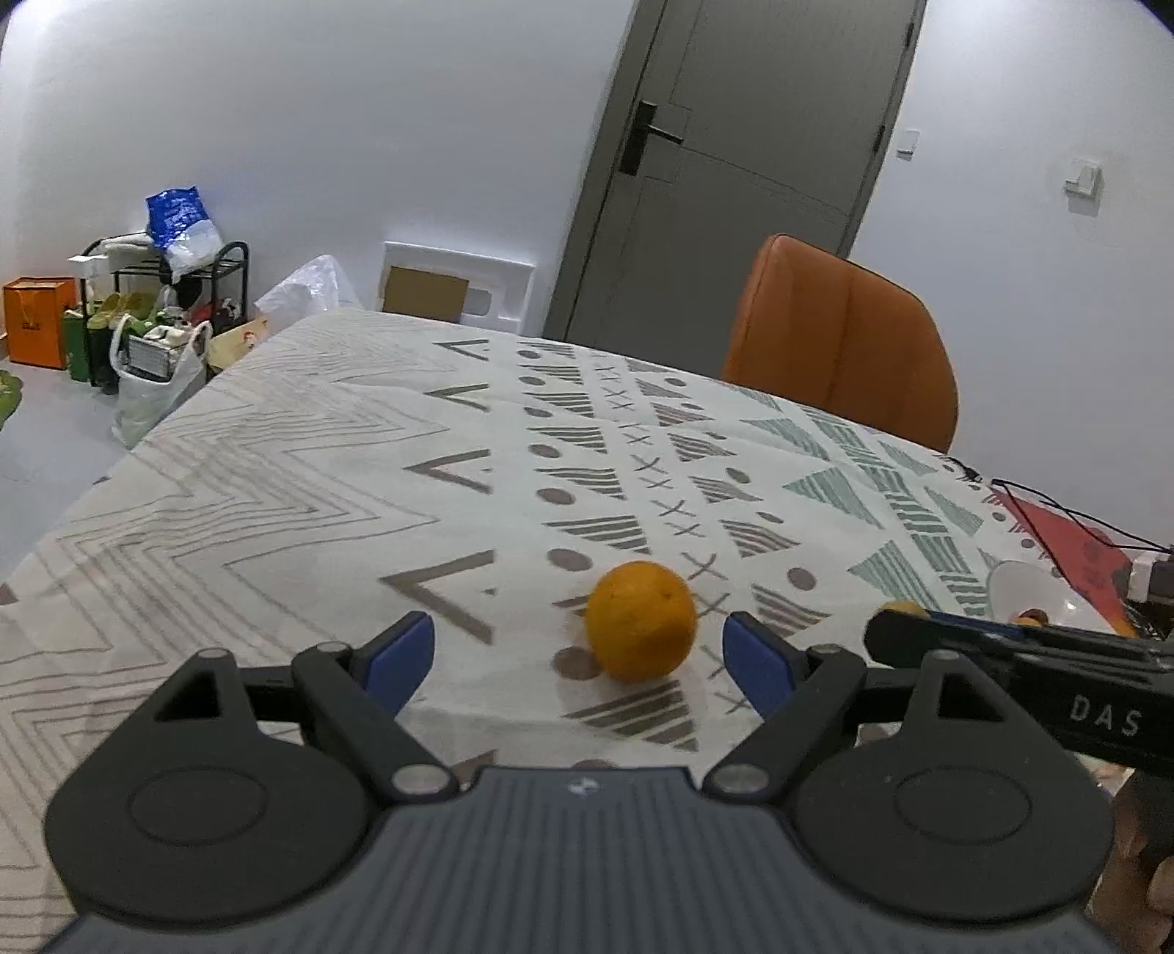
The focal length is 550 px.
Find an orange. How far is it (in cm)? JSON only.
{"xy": [642, 614], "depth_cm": 17.4}
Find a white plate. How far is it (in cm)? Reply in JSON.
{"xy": [1017, 588], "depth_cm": 26.4}
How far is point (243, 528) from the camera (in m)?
0.19
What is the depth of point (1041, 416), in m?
0.80
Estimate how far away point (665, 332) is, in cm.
163.9
